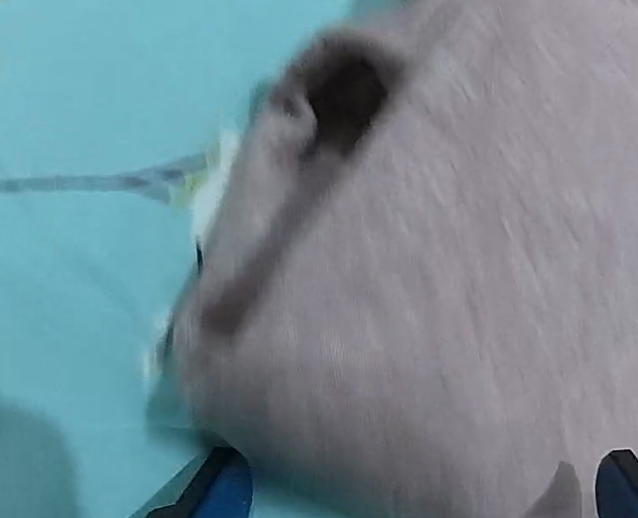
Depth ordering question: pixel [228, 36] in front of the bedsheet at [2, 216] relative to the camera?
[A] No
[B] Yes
[A]
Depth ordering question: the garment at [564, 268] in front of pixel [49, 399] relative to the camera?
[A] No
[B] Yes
[A]
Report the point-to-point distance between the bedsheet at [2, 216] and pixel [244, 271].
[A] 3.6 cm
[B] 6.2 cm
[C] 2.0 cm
[B]
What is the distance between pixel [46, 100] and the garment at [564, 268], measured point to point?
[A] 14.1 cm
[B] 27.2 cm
[A]
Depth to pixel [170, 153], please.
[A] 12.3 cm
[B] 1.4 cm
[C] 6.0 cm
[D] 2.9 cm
[A]
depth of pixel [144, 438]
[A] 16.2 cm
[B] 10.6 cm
[B]
